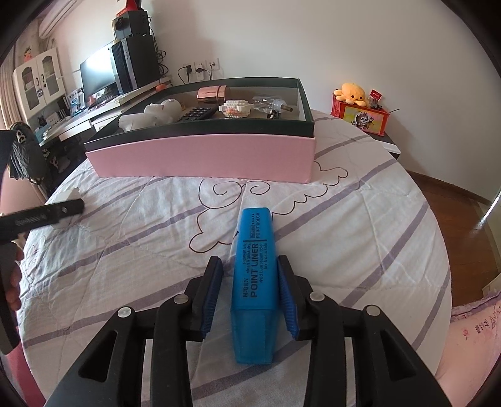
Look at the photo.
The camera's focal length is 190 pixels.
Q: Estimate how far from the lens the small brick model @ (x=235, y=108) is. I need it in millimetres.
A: around 251 mm
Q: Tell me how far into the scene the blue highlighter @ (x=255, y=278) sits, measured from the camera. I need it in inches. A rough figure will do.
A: around 4 in
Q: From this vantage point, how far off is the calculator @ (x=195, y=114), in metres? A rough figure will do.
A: around 0.26 m
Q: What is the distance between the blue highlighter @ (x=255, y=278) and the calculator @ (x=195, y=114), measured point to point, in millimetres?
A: around 257 mm
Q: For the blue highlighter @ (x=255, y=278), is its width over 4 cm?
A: no
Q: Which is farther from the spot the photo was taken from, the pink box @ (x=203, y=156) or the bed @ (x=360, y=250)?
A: the pink box
